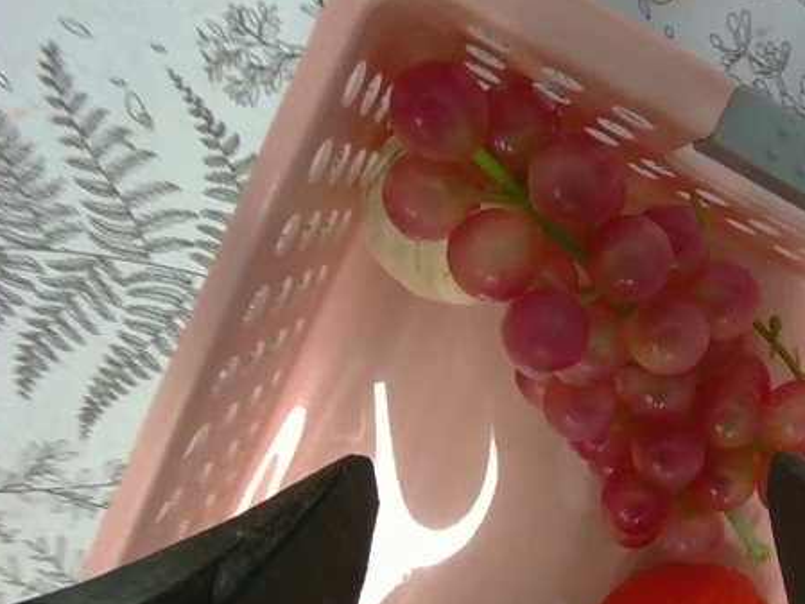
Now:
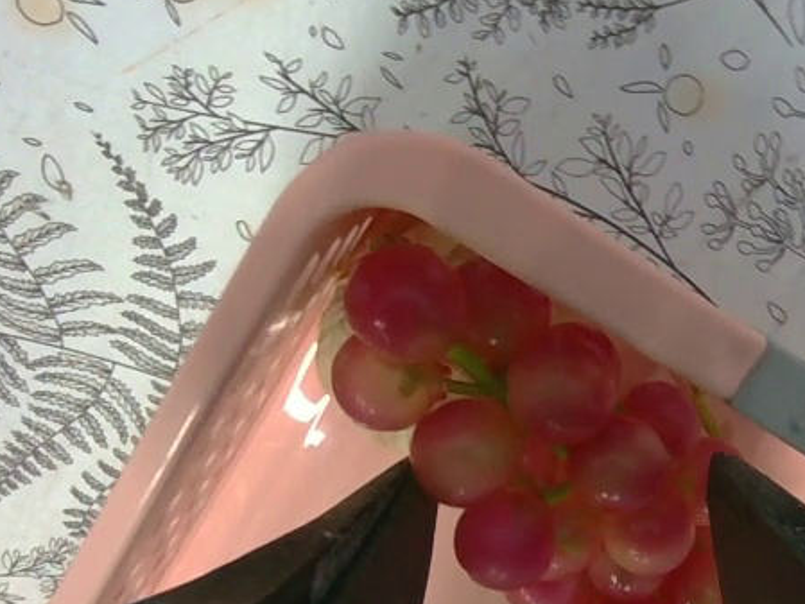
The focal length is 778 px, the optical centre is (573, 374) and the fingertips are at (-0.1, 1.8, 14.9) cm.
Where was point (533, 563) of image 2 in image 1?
[570, 348]
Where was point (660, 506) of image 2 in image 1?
[676, 302]
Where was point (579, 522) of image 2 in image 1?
[607, 332]
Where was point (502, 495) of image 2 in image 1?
[534, 289]
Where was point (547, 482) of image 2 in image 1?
[573, 287]
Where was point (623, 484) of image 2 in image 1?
[636, 269]
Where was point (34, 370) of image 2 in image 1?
[127, 286]
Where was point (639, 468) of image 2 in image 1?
[648, 252]
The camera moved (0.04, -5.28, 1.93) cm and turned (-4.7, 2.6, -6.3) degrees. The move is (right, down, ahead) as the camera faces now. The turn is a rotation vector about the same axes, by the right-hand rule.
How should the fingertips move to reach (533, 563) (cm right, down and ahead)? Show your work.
Match in image 1: (570, 348)
Lens distortion: small
Corrected for the turn = (570, 348) rotated by (4.7, -2.6, 6.3) degrees = (541, 282)
Disparity in y = 282 - 563 = -281 px
Pixels from centre = 282 - 374 = -92 px
Depth = (focal length · move down - pixels from centre · move ahead) / disparity = (778 · (-5.28) - (-92) · 1.93) / (-281) = (-4107.84 - (-177.56)) / (-281) = -3930.28 / (-281) = 14.0 cm
Right of the camera = (x - centre x) · depth / focal length = (533 - 573) · 14.0 / 778 = -0.7 cm
Down from the camera = (y - centre y) · depth / focal length = (563 - 374) · 14.0 / 778 = 3.4 cm
From the fingertips = (right, down, depth) - fingertips = (-0.7, 3.4, 14.0) - (-0.1, 1.8, 14.9) = (-0.6, 1.6, -0.9) cm
Between the fingers? yes
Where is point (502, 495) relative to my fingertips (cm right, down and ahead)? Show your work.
Match in image 1: (534, 289)
Lens distortion: small
Corrected for the turn = (534, 289) rotated by (4.7, -2.6, 6.3) degrees = (511, 218)
Disparity in y = 218 - 495 = -277 px
Pixels from centre = 218 - 374 = -156 px
Depth = (focal length · move down - pixels from centre · move ahead) / disparity = (778 · (-5.28) - (-156) · 1.93) / (-277) = (-4107.84 - (-301.08)) / (-277) = -3806.76 / (-277) = 13.7 cm
Right of the camera = (x - centre x) · depth / focal length = (502 - 573) · 13.7 / 778 = -1.3 cm
Down from the camera = (y - centre y) · depth / focal length = (495 - 374) · 13.7 / 778 = 2.1 cm
From the fingertips = (right, down, depth) - fingertips = (-1.3, 2.1, 13.7) - (-0.1, 1.8, 14.9) = (-1.2, 0.3, -1.2) cm
Between the fingers? yes
